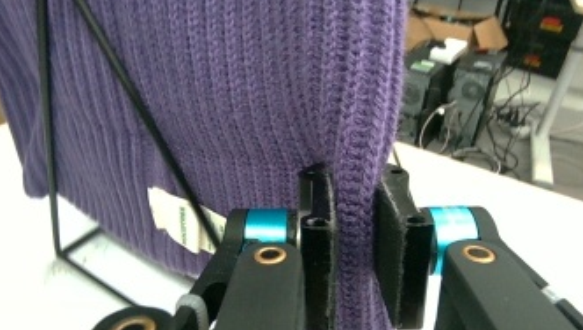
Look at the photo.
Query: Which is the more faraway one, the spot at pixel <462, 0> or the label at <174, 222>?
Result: spot at pixel <462, 0>
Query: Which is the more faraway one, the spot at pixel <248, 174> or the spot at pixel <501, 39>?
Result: spot at pixel <501, 39>
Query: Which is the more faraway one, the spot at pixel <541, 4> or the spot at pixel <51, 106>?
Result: spot at pixel <541, 4>
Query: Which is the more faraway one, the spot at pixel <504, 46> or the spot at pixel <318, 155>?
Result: spot at pixel <504, 46>
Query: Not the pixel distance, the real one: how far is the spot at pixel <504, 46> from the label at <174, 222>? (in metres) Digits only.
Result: 2.732
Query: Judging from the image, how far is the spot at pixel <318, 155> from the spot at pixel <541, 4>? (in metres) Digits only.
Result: 2.731
